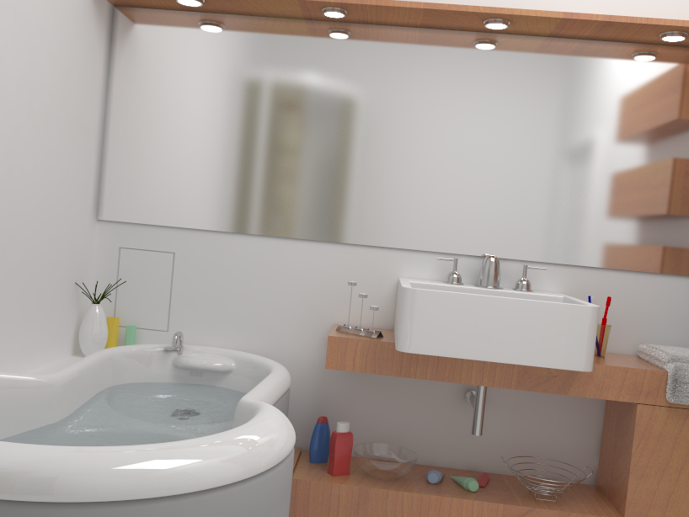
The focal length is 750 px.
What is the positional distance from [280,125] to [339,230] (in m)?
0.49

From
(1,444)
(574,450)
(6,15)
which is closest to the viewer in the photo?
(1,444)

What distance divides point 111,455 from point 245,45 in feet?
6.89

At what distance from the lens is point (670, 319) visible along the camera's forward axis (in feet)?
9.84

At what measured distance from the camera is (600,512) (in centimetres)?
272

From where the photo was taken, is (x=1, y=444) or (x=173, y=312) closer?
(x=1, y=444)

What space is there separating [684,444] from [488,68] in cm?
157

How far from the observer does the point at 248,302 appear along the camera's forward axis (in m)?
3.08

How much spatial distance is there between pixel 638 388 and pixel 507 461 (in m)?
0.56

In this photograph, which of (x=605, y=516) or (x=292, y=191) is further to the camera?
(x=292, y=191)

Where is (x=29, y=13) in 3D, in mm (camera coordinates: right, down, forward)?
(-1012, -787, 2375)

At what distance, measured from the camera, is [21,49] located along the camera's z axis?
7.69 ft

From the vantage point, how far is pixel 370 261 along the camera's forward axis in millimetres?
3053

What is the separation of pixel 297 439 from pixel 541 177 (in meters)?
1.46

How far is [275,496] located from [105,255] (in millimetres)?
1814

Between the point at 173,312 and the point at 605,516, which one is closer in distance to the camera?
the point at 605,516

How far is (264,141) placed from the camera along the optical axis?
305 cm

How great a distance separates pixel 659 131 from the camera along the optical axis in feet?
9.74

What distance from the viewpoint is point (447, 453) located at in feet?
10.0

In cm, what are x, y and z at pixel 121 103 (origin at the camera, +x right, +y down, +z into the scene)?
(-92, -64, 307)

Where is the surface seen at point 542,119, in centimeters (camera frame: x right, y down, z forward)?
(78, -55, 299)

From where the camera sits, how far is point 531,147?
300cm

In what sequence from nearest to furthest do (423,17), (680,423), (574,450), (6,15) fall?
(6,15) → (680,423) → (423,17) → (574,450)
